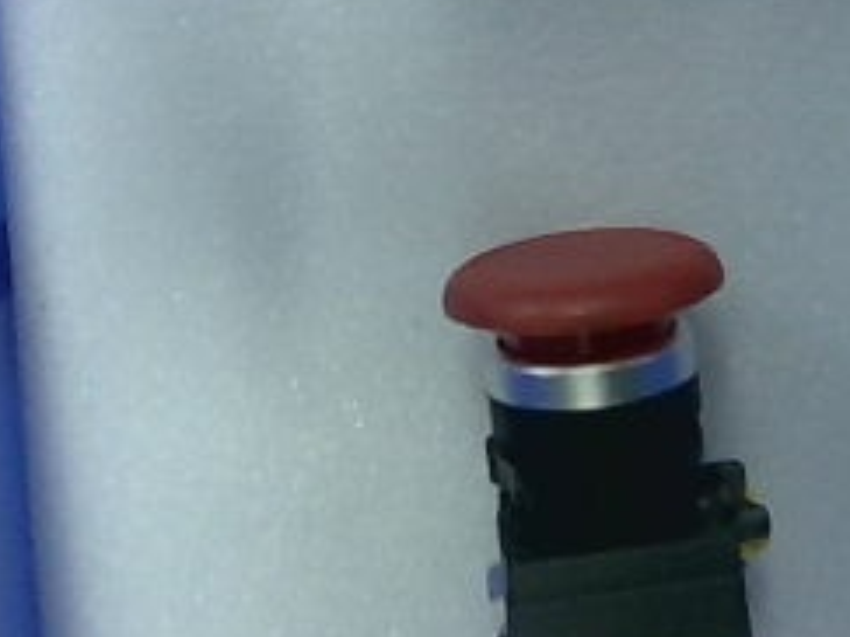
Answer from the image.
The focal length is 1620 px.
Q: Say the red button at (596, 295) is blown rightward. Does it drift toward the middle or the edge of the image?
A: The edge.
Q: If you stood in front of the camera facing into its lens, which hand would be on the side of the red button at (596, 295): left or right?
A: Left.
